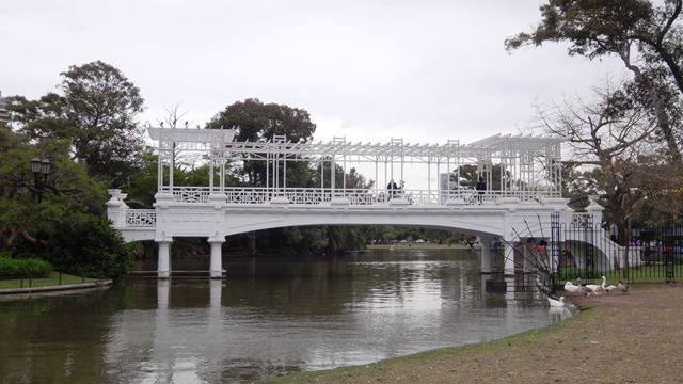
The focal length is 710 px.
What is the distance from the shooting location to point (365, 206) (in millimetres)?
34688

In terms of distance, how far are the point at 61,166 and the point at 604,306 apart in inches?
871

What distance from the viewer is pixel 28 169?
29.0 m

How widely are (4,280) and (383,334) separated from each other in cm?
1666

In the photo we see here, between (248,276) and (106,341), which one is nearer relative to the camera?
(106,341)

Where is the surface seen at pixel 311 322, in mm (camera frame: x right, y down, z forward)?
(-796, 3422, 18625)

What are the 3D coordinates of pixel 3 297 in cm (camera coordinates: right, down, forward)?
(-1138, 354, 2397)

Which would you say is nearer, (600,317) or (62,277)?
(600,317)

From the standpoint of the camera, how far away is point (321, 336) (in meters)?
15.9

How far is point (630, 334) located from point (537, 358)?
3.17 metres

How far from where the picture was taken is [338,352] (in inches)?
536

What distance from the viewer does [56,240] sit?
30062 millimetres

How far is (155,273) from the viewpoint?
36.7 metres

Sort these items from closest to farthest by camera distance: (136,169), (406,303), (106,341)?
(106,341)
(406,303)
(136,169)

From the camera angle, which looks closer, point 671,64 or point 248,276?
point 671,64

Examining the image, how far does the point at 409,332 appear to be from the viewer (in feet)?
54.9

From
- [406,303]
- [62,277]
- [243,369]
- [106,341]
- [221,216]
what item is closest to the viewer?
[243,369]

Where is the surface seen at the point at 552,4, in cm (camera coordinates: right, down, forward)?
(860, -765, 2905)

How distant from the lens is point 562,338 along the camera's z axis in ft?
42.1

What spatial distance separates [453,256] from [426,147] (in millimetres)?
36701

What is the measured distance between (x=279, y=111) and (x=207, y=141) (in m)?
27.4

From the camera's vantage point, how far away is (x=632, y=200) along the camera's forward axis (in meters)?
34.4

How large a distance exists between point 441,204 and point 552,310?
17038 mm
